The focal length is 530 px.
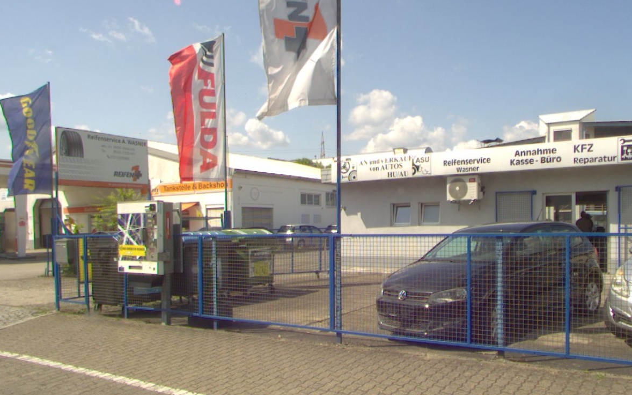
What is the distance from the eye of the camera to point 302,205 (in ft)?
117

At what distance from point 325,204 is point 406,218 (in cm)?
2134

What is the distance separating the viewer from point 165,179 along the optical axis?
1343 inches

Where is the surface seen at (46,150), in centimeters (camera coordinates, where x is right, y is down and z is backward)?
(-874, -145, -1809)

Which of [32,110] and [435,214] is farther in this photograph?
[32,110]

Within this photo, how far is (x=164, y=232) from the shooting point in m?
7.76

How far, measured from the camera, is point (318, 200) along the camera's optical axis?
123ft

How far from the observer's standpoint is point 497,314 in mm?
5026

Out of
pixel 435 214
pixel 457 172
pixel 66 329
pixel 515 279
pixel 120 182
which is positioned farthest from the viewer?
pixel 435 214

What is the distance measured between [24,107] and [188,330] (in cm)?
1378

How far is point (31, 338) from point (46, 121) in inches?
496

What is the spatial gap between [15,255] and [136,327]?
25.3 m

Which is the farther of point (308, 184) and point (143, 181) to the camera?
point (308, 184)

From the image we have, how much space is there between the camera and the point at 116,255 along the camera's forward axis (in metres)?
8.86

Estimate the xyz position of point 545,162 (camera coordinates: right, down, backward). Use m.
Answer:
(5.81, -0.86, -13.01)

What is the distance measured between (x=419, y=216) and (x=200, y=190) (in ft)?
62.9

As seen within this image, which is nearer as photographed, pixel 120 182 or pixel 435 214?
pixel 120 182

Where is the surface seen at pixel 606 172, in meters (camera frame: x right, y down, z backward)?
(7.31, -0.62, -12.78)

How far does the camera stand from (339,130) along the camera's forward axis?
6.31m

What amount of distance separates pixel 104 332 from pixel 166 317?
1006 millimetres

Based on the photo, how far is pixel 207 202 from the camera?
31859mm

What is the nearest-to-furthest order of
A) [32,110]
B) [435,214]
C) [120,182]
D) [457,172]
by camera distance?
[120,182], [457,172], [435,214], [32,110]

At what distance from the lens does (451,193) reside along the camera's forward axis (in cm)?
1469
